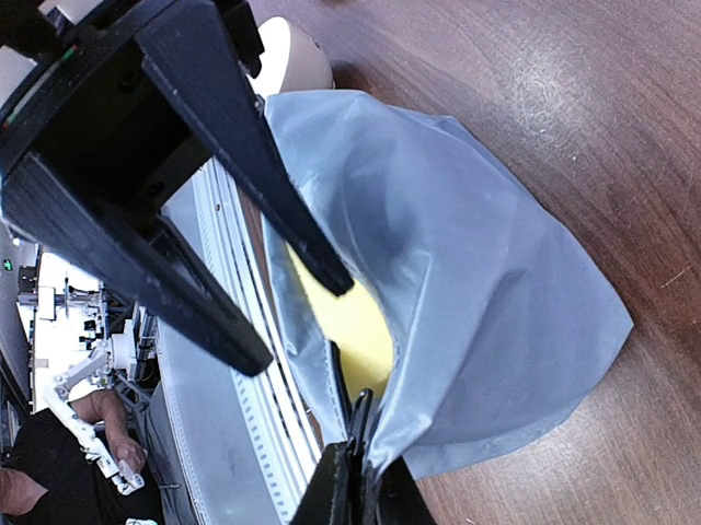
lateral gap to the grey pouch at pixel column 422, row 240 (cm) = right by 1.4
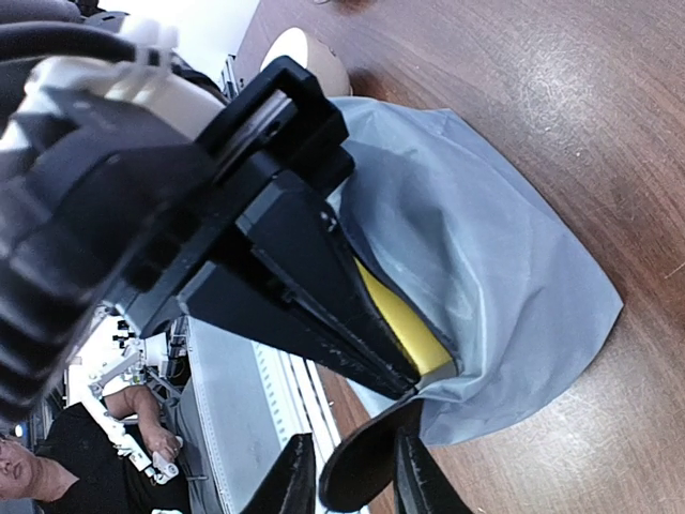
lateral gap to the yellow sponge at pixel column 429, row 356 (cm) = right by 2.5
